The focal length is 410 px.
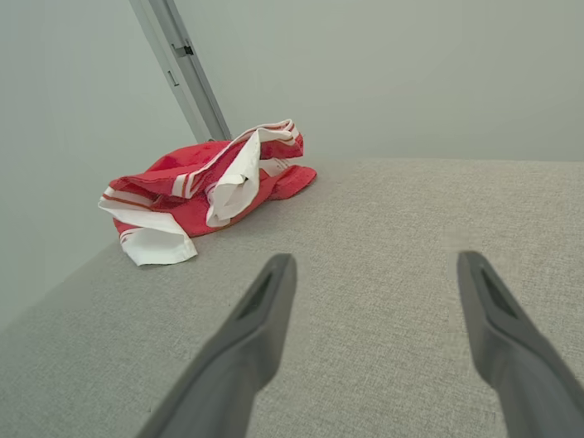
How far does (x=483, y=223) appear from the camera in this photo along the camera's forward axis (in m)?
0.34

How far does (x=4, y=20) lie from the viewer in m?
0.78

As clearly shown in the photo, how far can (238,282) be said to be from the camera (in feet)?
1.27

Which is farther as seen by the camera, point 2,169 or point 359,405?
point 2,169

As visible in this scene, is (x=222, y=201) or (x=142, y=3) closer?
(x=222, y=201)

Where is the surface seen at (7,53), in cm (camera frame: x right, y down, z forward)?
(-48.9, -28.8, 78.9)

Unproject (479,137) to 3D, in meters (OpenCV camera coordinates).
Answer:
(0.370, -0.164, 0.768)

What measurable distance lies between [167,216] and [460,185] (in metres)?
0.32

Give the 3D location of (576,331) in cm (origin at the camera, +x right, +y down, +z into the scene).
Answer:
(17.3, 6.9, 22.2)

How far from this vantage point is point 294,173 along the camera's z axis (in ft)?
1.65

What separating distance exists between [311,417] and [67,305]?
1.110 feet

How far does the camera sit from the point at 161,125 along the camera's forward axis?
1020mm

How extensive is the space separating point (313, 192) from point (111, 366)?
0.27 meters

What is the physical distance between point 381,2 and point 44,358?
0.74 metres

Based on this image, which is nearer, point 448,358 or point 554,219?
point 448,358

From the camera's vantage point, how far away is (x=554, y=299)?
24.5 centimetres

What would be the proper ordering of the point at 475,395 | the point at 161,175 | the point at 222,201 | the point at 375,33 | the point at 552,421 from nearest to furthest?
1. the point at 552,421
2. the point at 475,395
3. the point at 222,201
4. the point at 161,175
5. the point at 375,33

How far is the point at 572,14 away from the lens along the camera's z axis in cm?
56.8

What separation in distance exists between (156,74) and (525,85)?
792 mm

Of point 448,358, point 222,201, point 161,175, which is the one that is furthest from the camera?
point 161,175

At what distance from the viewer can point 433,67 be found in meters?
0.75

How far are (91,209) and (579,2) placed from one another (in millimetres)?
958

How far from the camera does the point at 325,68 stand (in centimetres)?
89.5
